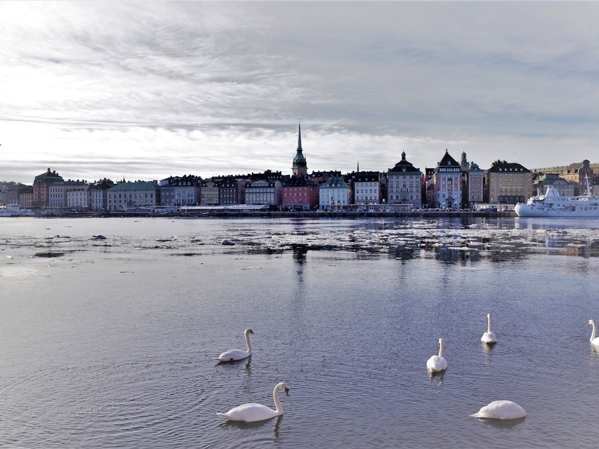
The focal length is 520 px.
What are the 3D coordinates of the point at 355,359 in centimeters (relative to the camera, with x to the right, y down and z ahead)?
(126, 301, 1166)

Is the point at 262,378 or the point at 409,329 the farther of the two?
the point at 409,329

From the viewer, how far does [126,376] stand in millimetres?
10736

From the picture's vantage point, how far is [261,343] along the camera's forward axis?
12983 millimetres

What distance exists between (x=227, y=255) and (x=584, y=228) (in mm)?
58553

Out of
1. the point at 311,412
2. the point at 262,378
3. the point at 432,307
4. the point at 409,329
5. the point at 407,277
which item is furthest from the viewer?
the point at 407,277

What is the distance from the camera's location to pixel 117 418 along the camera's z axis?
883 cm

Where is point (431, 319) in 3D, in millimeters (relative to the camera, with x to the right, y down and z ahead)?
(3854, 2789, 15269)

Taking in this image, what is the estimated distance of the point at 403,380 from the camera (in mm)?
10376

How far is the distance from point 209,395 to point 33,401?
3.17m

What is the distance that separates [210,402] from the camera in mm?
9480

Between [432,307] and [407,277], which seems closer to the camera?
[432,307]

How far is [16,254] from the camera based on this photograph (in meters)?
36.0

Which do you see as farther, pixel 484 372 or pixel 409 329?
pixel 409 329

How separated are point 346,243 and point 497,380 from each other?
34.5 metres

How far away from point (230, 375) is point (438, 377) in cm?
425

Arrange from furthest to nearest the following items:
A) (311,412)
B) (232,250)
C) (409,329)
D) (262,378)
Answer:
(232,250), (409,329), (262,378), (311,412)

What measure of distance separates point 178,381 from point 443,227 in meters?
66.9

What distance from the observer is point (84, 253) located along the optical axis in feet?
119

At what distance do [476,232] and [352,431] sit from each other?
182 ft

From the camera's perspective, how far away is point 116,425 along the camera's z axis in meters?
8.61

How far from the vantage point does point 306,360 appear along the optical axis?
1159cm

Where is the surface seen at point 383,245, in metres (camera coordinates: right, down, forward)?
(6.71, 1.70, 41.61)
